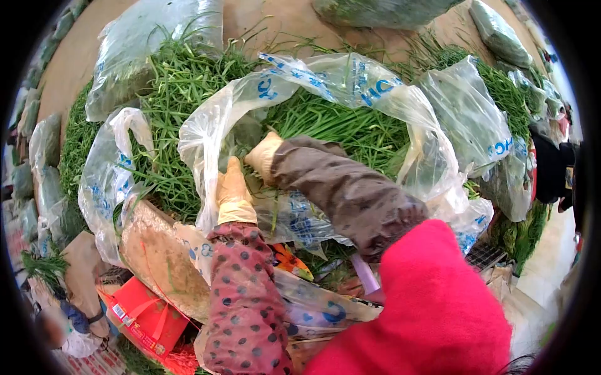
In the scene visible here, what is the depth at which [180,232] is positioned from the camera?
35.2cm

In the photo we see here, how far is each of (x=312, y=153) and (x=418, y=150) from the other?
1.021 feet

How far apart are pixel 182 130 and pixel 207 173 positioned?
0.091m

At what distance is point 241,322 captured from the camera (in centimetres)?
18.4

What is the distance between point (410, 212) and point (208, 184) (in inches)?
10.58

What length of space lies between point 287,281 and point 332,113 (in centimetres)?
38.8

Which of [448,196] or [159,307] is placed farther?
[159,307]

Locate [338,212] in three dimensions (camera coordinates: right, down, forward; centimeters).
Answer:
(6.0, 3.2, 25.9)

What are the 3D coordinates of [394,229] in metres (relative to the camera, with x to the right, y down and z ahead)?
(0.114, 0.047, 0.197)

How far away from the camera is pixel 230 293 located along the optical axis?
0.205 meters

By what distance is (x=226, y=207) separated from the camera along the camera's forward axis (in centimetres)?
26.7

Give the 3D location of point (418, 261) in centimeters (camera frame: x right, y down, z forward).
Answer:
(12.1, 7.1, 15.0)

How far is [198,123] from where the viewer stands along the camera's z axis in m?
0.246

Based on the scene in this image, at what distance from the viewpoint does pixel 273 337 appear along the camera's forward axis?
177mm

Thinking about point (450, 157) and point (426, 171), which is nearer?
point (450, 157)

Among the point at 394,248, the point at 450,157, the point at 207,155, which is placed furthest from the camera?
the point at 450,157

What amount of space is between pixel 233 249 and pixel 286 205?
0.212m

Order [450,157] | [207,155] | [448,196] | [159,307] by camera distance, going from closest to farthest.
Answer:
1. [207,155]
2. [450,157]
3. [448,196]
4. [159,307]

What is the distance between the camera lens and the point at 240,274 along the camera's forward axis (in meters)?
0.225

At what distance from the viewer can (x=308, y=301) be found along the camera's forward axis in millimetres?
278

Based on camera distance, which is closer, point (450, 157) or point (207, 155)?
point (207, 155)

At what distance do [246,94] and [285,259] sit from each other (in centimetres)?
39.0

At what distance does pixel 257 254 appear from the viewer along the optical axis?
24.5 cm
